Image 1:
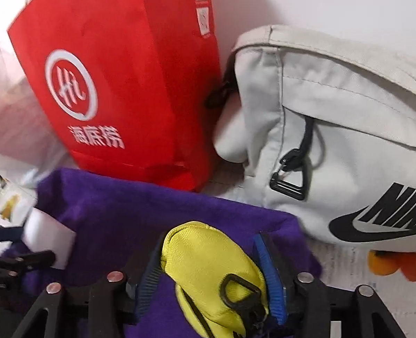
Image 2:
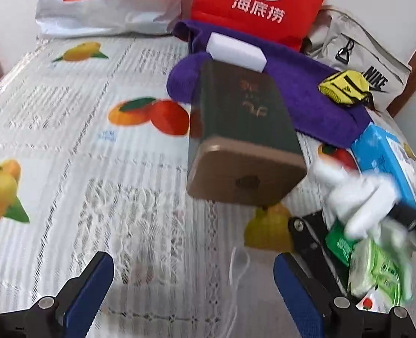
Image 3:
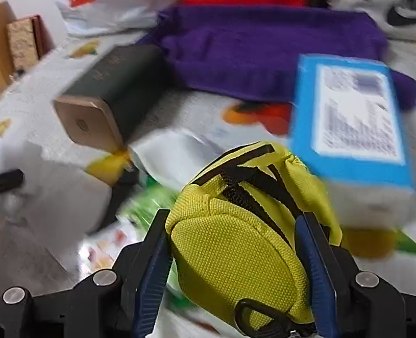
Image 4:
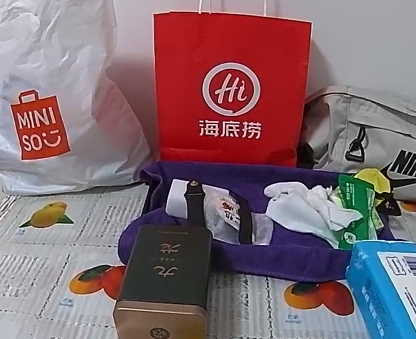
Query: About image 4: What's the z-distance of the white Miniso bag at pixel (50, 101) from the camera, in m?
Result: 0.450 m.
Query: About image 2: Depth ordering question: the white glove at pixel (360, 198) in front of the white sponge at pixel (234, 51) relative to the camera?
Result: Yes.
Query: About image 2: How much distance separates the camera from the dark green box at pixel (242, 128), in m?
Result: 0.154 m.
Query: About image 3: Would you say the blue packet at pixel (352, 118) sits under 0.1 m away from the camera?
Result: No.
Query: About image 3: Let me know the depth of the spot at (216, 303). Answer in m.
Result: 0.101 m.
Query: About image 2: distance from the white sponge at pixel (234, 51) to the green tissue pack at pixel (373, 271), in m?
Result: 0.299 m.
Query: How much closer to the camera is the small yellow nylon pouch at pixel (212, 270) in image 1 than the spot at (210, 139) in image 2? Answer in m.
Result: 0.054 m.
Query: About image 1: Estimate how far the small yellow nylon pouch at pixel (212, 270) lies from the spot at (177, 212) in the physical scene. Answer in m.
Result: 0.133 m.
